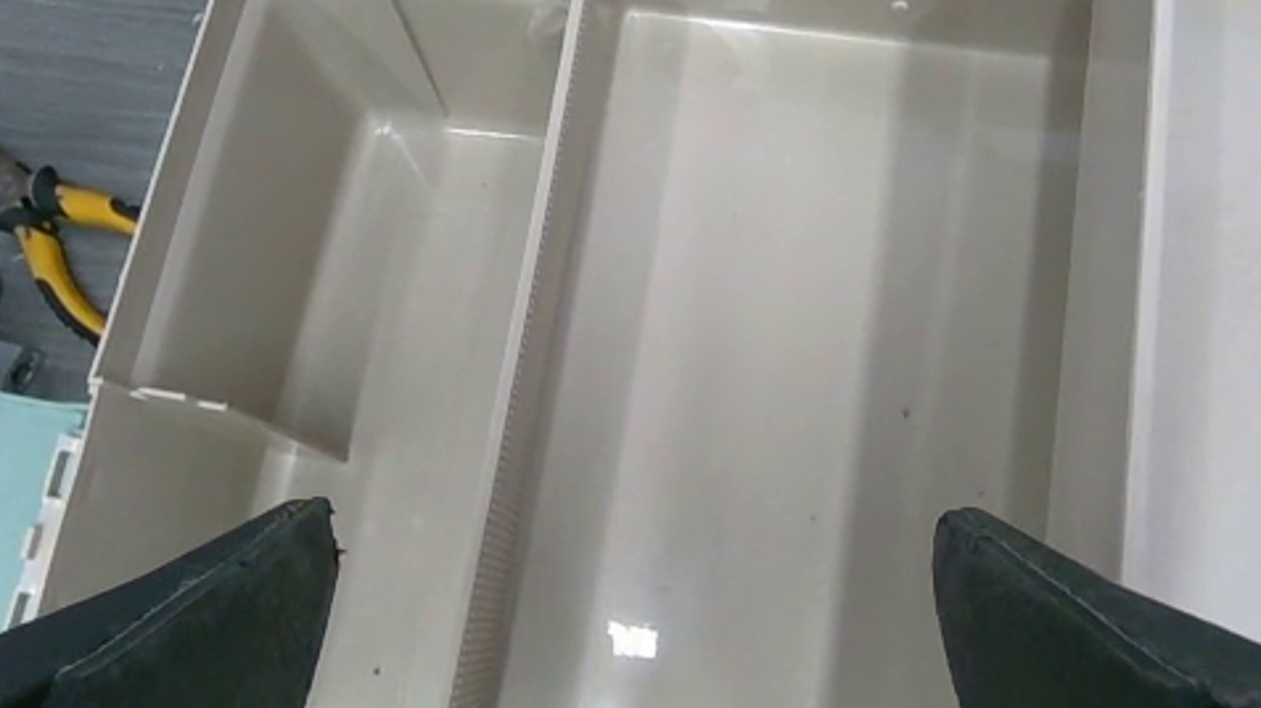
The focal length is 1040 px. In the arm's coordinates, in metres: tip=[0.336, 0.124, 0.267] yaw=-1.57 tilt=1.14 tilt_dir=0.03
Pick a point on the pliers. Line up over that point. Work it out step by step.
Pliers: at (33, 199)
Where the gripper would land: (666, 599)
Error right in the picture: about -0.272 m
Error up in the picture: about 0.176 m
Picture right, in the arm's axes = (cos(yaw), sin(yaw)) = (cos(-1.57), sin(-1.57)) = (0.001, -1.000)
Picture up, in the arm's axes = (-sin(yaw), cos(yaw)) = (1.000, 0.001)
Move = error right * picture right + error up * picture up = -0.272 * (0.001, -1.000) + 0.176 * (1.000, 0.001) = (0.176, 0.272) m
Goal = tip + move = (0.336, 0.124) + (0.176, 0.272) = (0.512, 0.396) m
Length of the move = sqrt(0.176^2 + 0.272^2) = 0.324 m
Lined up to begin with (within 0.02 m)? 0.324 >= 0.02, so no
